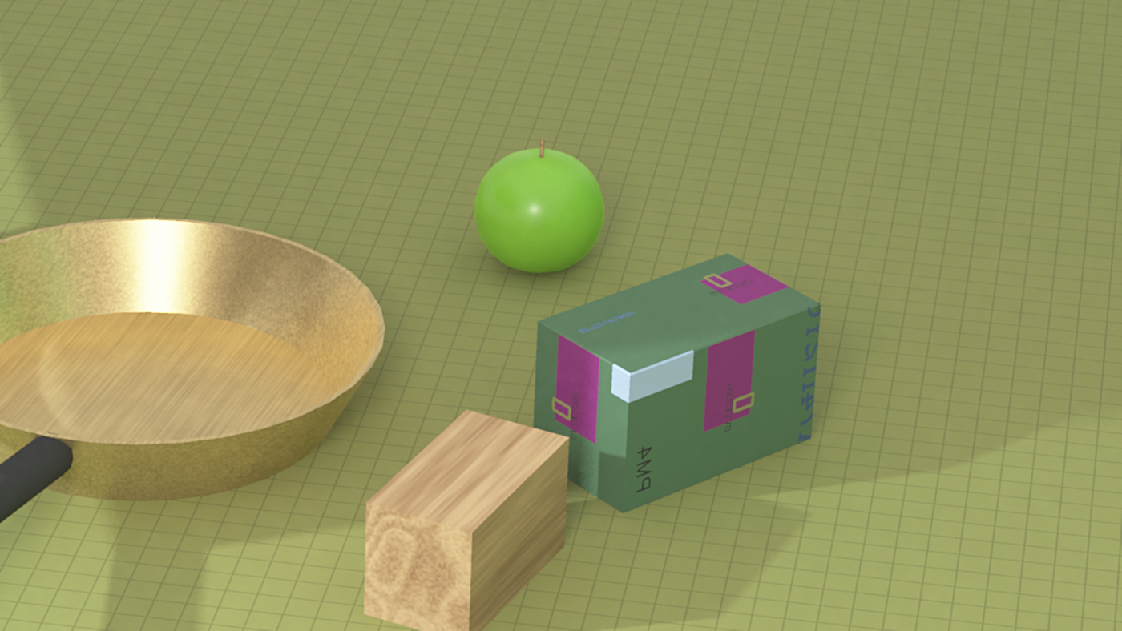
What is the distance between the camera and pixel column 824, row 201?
2.37m

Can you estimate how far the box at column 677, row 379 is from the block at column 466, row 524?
0.17m

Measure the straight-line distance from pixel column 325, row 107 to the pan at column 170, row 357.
0.32m

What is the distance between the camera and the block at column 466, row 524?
1.93m

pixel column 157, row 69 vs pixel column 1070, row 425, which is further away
Pixel column 157, row 69

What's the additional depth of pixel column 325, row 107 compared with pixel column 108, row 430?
0.35m

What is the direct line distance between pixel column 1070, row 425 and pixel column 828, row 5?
0.53m

